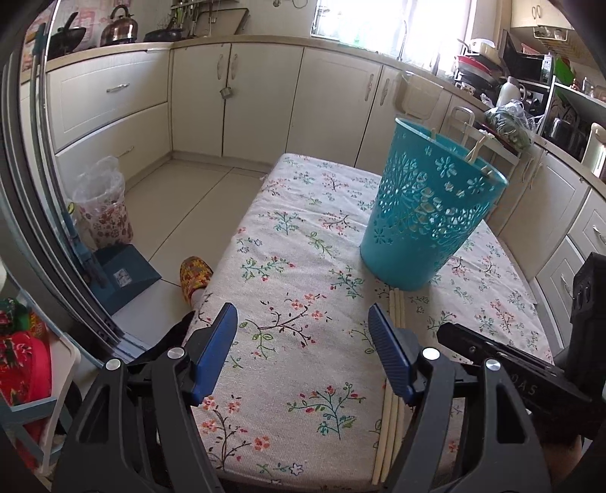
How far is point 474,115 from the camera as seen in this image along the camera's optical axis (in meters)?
0.639

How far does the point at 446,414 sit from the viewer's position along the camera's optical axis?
0.043 meters

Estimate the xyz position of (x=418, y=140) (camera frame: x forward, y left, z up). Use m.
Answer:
(0.156, -0.094, 0.084)

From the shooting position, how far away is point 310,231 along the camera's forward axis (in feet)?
0.943

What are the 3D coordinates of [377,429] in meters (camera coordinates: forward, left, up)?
(0.128, -0.057, -0.137)

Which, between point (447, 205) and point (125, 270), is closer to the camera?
point (447, 205)

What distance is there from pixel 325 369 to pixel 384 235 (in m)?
0.140

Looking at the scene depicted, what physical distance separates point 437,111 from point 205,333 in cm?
124.7

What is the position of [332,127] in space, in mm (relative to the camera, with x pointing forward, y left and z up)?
(1038, -154, 586)

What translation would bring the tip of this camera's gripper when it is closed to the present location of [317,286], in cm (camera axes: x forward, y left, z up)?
(9.6, -1.6, -0.5)

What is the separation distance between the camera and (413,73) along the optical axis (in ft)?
2.231

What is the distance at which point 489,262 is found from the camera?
1.051ft

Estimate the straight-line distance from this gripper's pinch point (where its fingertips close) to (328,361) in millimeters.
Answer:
72

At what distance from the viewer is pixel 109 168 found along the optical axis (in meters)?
0.570

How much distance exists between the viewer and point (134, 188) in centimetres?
101.1

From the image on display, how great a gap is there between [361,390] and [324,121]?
1134mm

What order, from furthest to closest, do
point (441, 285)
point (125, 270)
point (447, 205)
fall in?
point (125, 270) > point (441, 285) > point (447, 205)

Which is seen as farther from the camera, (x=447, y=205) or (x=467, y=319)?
(x=467, y=319)

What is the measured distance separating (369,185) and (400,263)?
0.785ft

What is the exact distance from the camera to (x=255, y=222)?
0.278 metres

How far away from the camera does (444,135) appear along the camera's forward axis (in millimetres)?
898

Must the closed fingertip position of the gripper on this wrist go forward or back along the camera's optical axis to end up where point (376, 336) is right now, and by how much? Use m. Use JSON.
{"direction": "back", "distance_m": 0.029}

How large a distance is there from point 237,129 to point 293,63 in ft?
1.541

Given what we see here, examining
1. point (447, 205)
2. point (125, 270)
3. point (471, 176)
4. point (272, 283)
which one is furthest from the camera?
point (125, 270)

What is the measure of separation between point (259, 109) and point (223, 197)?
0.485 m

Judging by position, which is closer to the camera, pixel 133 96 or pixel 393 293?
pixel 393 293

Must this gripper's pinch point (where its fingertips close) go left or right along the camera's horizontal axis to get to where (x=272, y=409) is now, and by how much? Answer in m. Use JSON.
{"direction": "left", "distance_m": 0.020}
